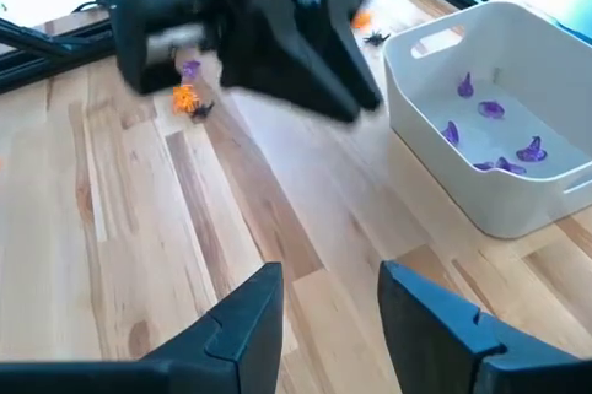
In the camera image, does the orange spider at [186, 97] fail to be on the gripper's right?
Yes.
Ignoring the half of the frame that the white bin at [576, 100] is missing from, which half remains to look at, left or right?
Right.
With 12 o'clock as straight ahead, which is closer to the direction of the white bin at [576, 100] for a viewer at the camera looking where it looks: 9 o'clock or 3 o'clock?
3 o'clock.
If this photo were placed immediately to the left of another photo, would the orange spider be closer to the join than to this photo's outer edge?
No.
